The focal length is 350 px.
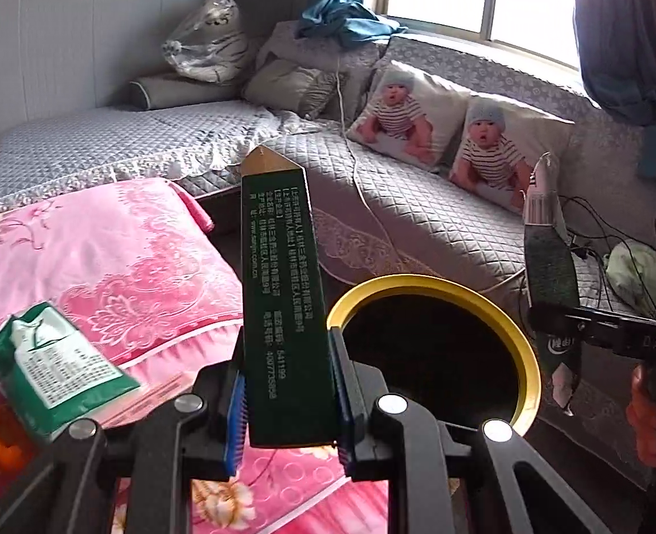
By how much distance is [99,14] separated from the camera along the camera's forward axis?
1143 millimetres

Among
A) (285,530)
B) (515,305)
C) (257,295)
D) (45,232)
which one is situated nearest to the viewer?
(257,295)

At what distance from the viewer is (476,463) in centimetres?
6.9

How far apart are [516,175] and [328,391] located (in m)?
1.136

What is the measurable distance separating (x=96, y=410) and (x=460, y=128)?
132.1 cm

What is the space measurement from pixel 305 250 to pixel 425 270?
0.774 m

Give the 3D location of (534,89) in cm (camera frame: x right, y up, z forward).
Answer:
(80.9, 65.0, 105.5)

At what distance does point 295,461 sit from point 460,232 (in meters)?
0.718

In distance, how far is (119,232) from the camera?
0.402 m

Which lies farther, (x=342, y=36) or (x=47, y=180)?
(x=342, y=36)

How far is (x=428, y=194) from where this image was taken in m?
0.988

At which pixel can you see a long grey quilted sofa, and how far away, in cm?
[435,213], 86.9 cm

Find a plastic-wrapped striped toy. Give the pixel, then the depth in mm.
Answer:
[209,41], 1472 mm

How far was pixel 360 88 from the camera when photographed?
1459mm

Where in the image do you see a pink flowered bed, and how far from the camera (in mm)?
(108, 264), 352 mm

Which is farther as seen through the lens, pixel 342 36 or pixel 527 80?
pixel 342 36

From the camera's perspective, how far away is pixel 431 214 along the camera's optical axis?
862 millimetres

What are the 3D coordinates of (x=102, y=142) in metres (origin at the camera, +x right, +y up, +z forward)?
(-0.795, 0.441, 1.014)

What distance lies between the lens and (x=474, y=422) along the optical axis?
402 mm

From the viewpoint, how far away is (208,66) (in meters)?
1.545
